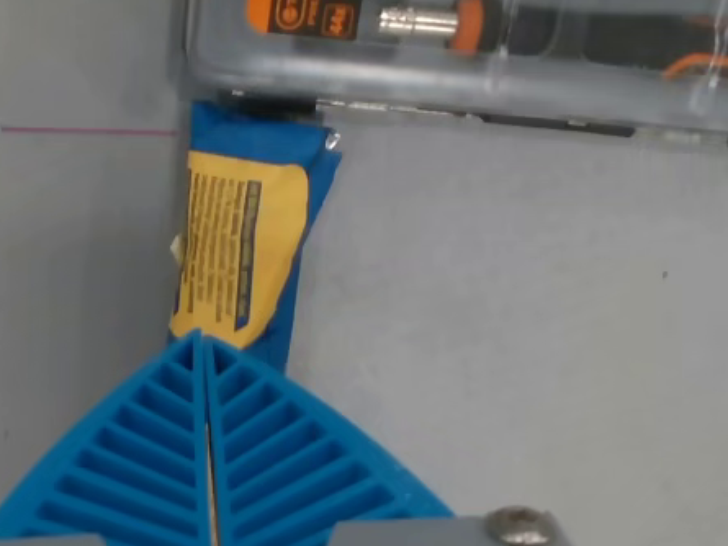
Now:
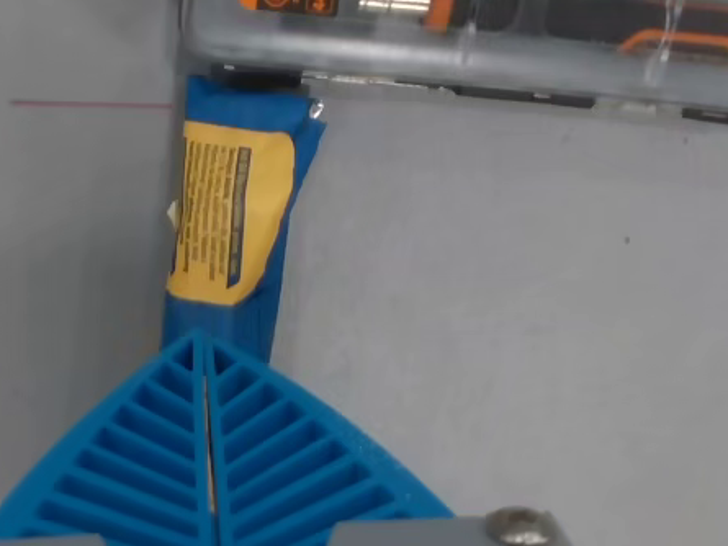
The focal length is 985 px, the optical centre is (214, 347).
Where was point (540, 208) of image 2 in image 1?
[573, 242]
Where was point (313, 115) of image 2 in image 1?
[328, 145]
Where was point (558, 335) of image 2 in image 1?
[590, 376]
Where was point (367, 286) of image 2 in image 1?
[385, 324]
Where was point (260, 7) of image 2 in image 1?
[272, 29]
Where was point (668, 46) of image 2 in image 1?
[716, 72]
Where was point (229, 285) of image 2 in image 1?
[237, 327]
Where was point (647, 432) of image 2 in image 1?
[683, 477]
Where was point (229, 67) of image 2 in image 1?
[238, 93]
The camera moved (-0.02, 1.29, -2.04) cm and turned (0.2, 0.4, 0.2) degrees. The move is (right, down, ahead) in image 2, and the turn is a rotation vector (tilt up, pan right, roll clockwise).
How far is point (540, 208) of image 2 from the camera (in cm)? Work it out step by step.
In image 1: (573, 242)
Lens distortion: small
With the camera's turn undone = (573, 242) rotated by (-0.2, -0.4, -0.2) degrees = (565, 244)
Shift in y = 244 − 208 = 36 px
Pixels from centre = 244 − 347 = -103 px
Depth = (focal length × move down − pixels from centre × move ahead) / shift = (985 × 1.29 − (-103) × (-2.04)) / 36 = (1270.65 − 210.12) / 36 = 1060.53 / 36 = 29.5 cm
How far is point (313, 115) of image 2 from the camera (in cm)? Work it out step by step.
In image 1: (328, 145)
Lens distortion: small
With the camera's turn undone = (328, 145) rotated by (-0.2, -0.4, -0.2) degrees = (320, 148)
Shift in y = 148 − 115 = 33 px
Pixels from centre = 148 − 347 = -199 px
Depth = (focal length × move down − pixels from centre × move ahead) / shift = (985 × 1.29 − (-199) × (-2.04)) / 33 = (1270.65 − 405.96) / 33 = 864.69 / 33 = 26.2 cm
